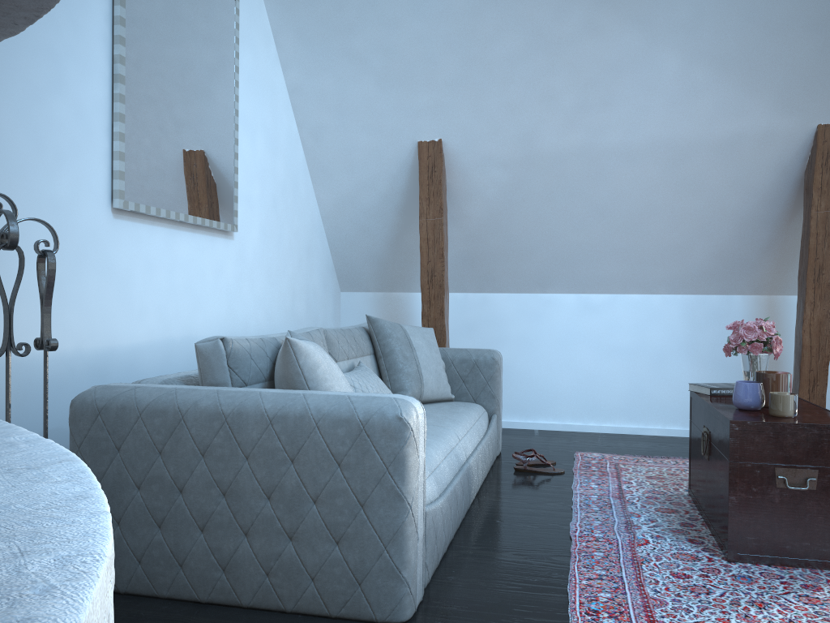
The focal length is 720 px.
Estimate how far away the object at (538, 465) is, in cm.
377.0
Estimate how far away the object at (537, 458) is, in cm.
393.1
